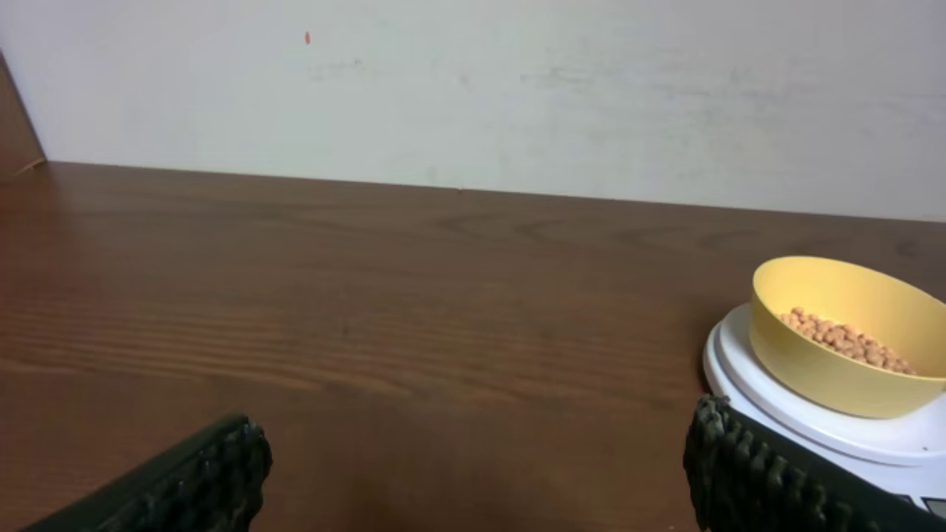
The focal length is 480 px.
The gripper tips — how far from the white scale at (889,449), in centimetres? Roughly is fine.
29 centimetres
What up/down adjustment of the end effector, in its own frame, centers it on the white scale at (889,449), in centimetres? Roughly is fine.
13 centimetres down
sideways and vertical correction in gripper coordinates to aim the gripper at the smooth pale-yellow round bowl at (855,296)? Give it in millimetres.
263 millimetres to the right, then 92 millimetres down
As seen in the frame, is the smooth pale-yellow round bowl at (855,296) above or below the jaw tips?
above
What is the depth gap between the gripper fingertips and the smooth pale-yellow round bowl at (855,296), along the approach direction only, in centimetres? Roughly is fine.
22 centimetres
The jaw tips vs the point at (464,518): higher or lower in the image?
higher
